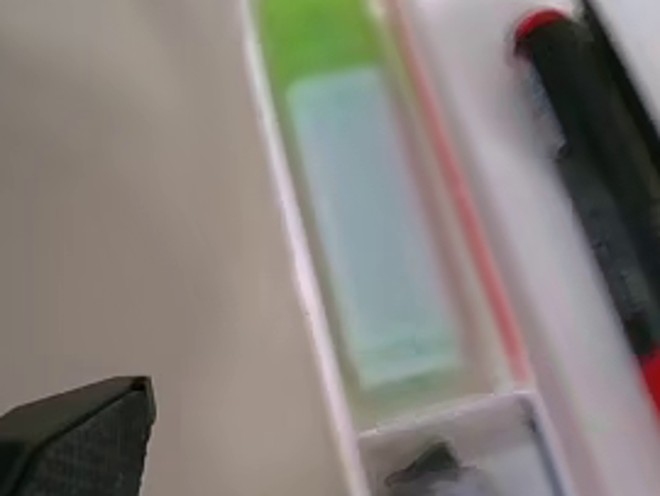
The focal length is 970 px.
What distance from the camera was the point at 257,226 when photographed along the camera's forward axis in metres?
0.243

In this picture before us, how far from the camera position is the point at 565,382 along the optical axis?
210mm

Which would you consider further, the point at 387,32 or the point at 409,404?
the point at 387,32

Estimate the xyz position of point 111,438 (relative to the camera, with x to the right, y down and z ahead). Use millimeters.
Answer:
(-20, 18, 89)

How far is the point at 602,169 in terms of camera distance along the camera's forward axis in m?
0.215

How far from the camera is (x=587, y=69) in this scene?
229 mm

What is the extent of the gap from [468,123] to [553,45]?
0.097ft

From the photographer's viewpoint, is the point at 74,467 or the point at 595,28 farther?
the point at 595,28

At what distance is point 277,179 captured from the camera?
24.9 centimetres

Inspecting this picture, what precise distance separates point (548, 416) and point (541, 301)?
0.029 meters

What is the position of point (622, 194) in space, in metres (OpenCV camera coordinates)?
(0.065, -0.012, 0.211)

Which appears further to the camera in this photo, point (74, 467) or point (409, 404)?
point (409, 404)

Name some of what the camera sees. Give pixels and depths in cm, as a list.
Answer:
- lime-capped highlighter (365,194): 24.3 cm

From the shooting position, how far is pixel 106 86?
10.81 inches

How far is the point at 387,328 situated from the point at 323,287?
1.9 centimetres

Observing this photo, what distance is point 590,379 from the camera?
210mm

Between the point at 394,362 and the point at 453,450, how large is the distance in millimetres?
25

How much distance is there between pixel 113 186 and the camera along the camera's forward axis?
0.841 feet
